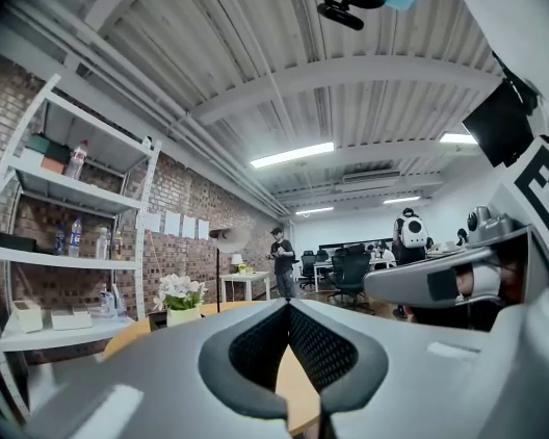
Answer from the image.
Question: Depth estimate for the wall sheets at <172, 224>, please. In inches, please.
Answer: 70.6in

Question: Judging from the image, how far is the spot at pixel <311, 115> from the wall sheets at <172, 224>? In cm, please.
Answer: 240.3cm

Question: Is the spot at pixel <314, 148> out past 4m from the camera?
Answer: no

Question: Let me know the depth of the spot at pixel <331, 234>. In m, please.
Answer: 5.027m

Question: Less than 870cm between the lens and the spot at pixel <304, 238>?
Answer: yes

